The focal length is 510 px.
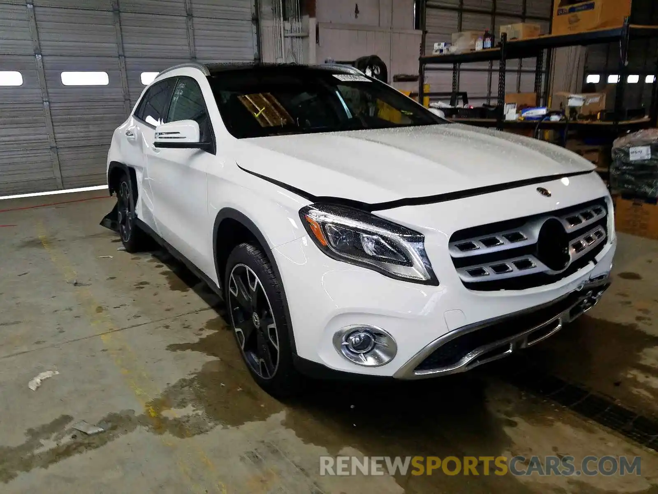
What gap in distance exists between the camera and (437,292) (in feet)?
5.34

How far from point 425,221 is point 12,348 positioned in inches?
97.9

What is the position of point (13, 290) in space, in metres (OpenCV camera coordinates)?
(-2.33, 0.32, 3.79)

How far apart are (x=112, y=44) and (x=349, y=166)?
791cm

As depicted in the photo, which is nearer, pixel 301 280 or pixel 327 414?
pixel 301 280

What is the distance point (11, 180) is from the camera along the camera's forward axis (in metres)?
8.08

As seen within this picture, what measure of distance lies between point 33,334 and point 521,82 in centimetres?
1439

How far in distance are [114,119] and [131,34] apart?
141cm

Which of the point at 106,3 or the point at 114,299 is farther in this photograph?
the point at 106,3

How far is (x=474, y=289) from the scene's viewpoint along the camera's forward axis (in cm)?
170

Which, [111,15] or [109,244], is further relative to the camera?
[111,15]

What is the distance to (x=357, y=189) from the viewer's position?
1771 mm

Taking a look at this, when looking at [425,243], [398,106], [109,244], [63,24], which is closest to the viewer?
[425,243]

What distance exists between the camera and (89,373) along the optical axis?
2.57m

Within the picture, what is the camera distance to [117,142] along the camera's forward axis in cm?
436

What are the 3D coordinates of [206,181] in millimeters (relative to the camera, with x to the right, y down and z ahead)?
(-596, -317, 2496)

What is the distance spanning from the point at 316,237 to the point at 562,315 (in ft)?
3.26

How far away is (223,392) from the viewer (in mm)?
2348

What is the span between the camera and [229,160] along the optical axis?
2318 millimetres

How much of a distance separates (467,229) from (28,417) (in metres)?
2.00

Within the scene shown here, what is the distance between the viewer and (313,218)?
5.87ft

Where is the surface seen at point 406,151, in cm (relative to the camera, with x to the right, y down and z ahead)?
(33, -40, 215)

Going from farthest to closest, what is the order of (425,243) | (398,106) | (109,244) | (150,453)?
(109,244), (398,106), (150,453), (425,243)
